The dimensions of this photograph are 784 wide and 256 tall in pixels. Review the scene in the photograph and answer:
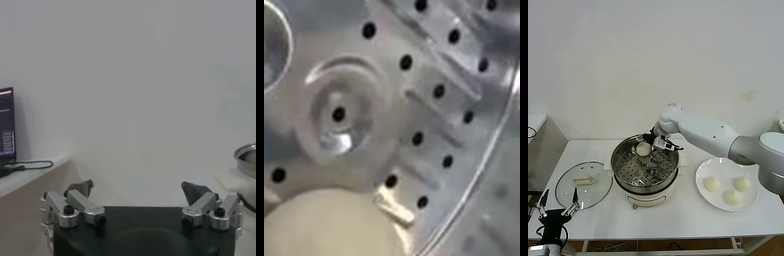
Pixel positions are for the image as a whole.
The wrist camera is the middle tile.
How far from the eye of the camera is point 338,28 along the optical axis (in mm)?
224

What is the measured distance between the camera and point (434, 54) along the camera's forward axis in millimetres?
258

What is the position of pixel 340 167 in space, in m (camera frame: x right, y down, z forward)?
(-0.023, 0.017, 0.243)

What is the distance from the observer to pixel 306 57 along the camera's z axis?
21.9 cm

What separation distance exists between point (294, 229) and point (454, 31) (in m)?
0.112

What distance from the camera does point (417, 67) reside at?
254 millimetres

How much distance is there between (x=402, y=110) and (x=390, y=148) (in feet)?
0.058

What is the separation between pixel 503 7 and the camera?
0.889 ft

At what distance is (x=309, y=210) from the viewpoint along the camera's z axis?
0.242 meters

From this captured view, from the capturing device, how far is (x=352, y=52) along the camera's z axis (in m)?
0.231

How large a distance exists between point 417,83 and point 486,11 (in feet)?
0.152

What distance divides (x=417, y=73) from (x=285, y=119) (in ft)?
0.217

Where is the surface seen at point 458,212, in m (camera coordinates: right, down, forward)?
(0.032, 0.042, 0.289)

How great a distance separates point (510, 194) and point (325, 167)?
92 mm

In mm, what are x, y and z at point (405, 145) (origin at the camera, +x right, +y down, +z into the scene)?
(5, 8, 262)

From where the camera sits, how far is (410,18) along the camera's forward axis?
0.245 m

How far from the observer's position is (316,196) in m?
0.248
